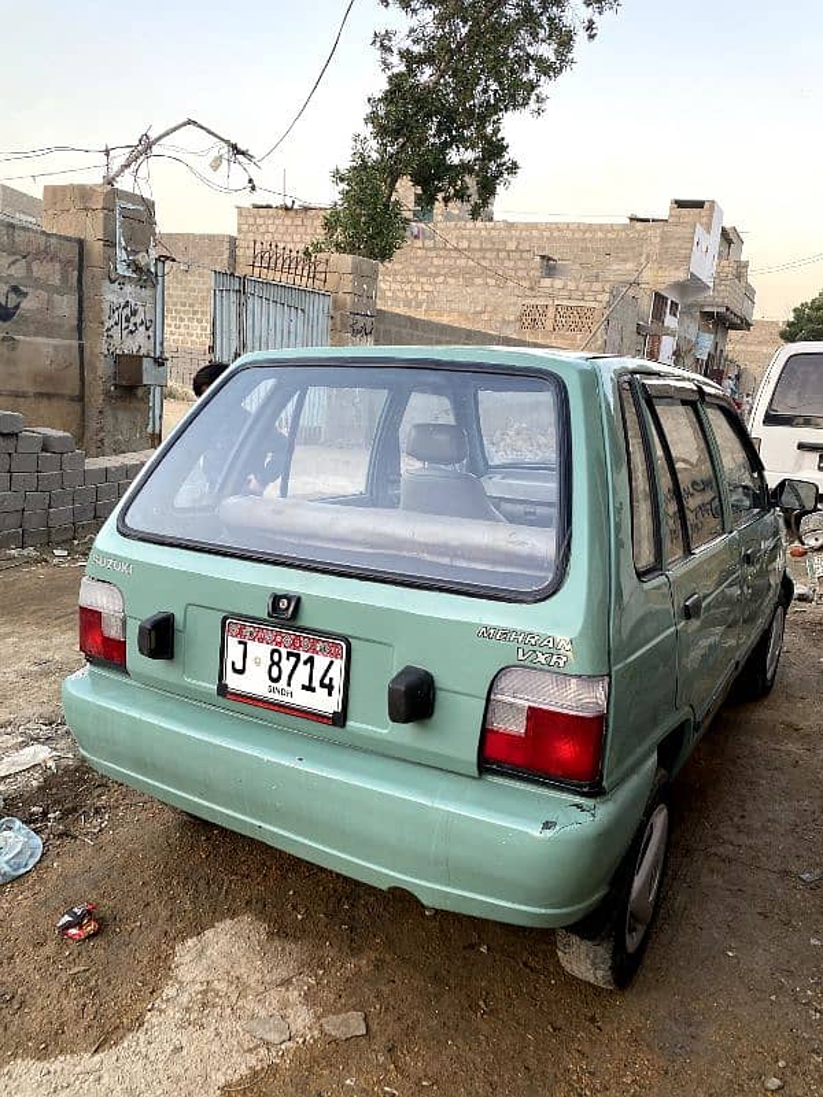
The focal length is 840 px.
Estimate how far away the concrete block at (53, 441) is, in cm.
648.0
